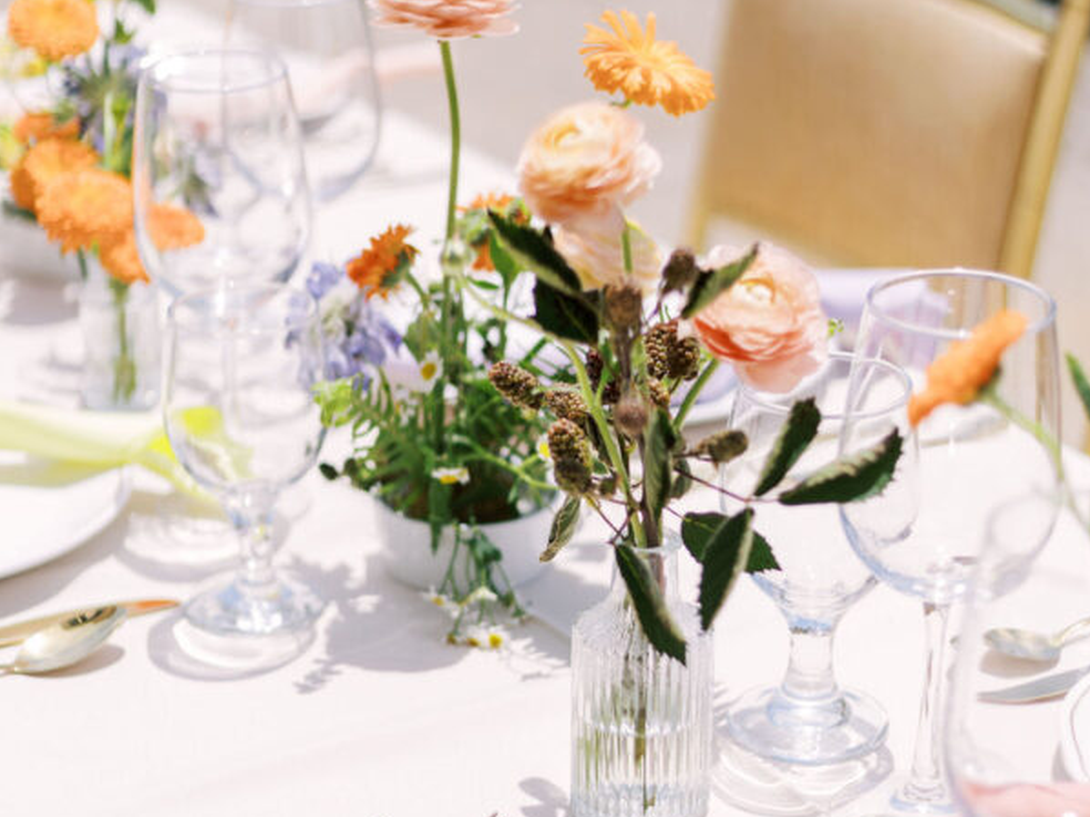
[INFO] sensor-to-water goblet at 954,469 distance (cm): 116.2
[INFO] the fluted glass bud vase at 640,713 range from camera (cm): 116.7
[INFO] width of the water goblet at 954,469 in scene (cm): 7.6
